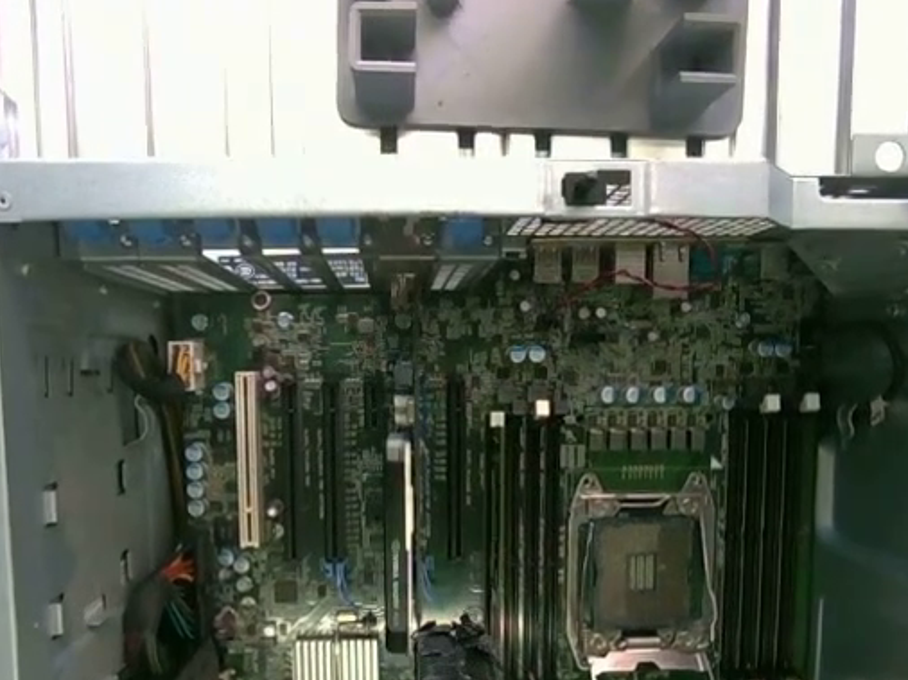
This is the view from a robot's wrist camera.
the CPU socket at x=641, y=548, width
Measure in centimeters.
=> 7.5 centimeters
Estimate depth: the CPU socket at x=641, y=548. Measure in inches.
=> 14.3 inches
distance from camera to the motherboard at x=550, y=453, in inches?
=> 14.0 inches
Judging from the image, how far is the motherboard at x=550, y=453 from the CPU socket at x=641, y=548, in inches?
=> 2.7 inches
